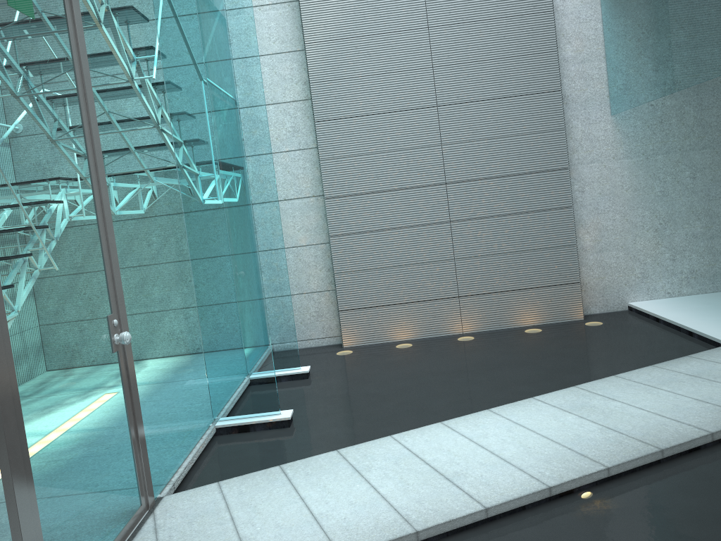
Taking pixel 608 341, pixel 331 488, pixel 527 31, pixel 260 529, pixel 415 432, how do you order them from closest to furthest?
pixel 260 529 < pixel 331 488 < pixel 415 432 < pixel 608 341 < pixel 527 31

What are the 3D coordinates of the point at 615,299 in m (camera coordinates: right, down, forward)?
(2.15, 0.42, 5.27)

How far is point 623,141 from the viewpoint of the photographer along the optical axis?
17.0 feet

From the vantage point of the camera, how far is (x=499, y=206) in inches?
199

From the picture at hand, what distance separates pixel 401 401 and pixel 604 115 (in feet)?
10.1

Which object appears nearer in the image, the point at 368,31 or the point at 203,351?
the point at 203,351

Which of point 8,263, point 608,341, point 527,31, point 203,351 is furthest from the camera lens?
point 527,31

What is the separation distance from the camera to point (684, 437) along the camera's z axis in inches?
99.9

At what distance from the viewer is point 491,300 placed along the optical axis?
201 inches

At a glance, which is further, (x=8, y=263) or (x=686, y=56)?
(x=686, y=56)

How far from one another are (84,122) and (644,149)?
4438mm

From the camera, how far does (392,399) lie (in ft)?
12.0

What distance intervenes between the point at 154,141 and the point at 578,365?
281 centimetres

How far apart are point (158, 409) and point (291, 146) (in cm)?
298

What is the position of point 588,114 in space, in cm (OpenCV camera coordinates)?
(189, -111, 516)

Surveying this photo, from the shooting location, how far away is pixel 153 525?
2.35 metres

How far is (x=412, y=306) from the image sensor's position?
513 centimetres

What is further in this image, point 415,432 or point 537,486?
point 415,432

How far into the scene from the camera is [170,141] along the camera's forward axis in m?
3.33

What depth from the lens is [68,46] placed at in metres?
2.29

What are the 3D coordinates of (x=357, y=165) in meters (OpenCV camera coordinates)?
(-0.03, -0.67, 5.06)

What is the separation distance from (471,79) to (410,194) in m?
1.03

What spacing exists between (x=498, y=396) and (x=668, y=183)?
9.27 ft
